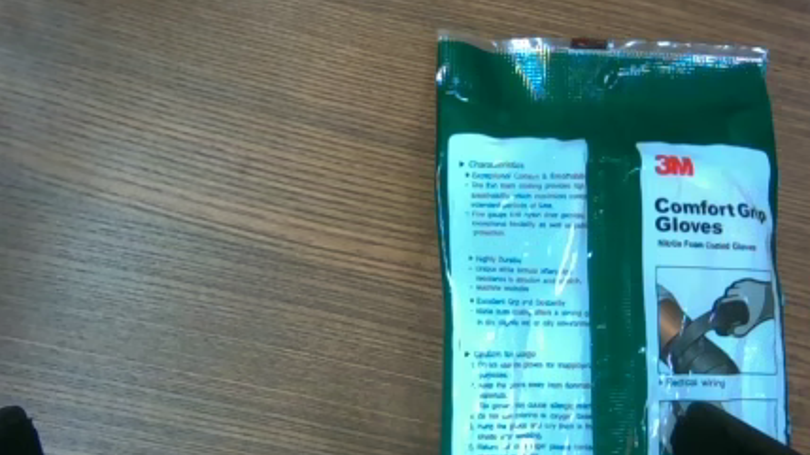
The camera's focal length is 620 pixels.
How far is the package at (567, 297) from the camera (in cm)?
23.7
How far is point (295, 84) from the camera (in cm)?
24.2
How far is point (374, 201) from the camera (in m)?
0.237
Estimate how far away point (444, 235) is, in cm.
22.8
